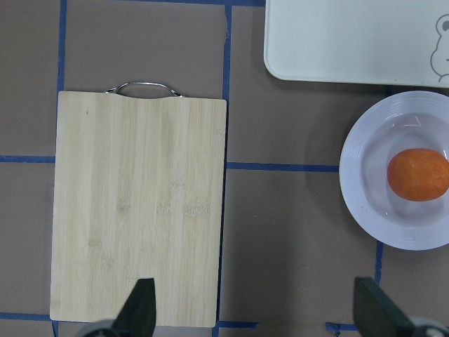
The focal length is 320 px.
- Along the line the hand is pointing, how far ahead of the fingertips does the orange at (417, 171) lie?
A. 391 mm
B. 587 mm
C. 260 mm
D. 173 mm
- C. 260 mm
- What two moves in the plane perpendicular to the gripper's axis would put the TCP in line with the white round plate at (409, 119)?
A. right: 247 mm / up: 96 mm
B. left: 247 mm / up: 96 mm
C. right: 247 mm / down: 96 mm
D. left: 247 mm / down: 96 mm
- A. right: 247 mm / up: 96 mm
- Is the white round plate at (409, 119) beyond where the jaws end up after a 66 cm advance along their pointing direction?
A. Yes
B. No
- B. No
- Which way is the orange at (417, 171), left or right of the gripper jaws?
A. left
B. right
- B. right
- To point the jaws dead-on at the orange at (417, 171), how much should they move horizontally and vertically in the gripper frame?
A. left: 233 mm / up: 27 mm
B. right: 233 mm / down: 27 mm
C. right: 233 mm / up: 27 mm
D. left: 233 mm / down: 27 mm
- C. right: 233 mm / up: 27 mm
